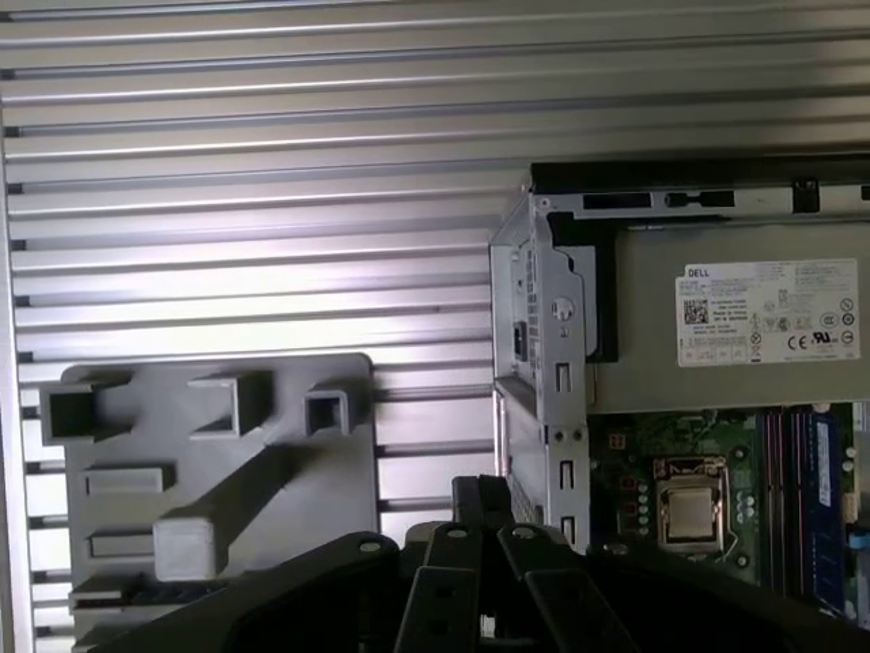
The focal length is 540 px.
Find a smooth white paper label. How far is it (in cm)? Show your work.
Pixel: (775, 312)
Edges: (765, 263), (769, 362)
Size in pixels = sqrt((769 - 765)^2 + (362 - 263)^2) = 99 px
Actual size ≈ 4.2 cm
Depth = focal length * actual size / size in pixels = 540 * 4.2 / 99 = 22.9 cm
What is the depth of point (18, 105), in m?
0.375
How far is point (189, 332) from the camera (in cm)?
37.8
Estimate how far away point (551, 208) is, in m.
0.212
